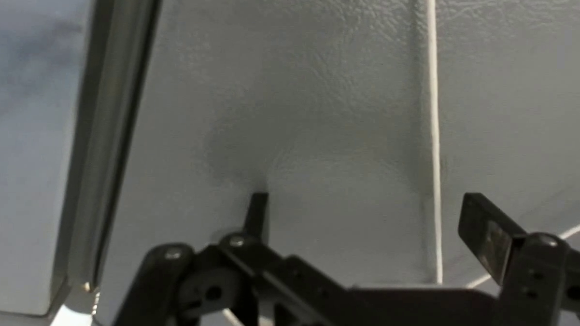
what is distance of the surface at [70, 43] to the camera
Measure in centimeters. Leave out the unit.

13.0

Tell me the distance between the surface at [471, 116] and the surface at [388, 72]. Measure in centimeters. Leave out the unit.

4.5

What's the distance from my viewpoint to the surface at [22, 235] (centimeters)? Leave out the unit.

15.6

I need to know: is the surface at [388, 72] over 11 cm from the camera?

Yes

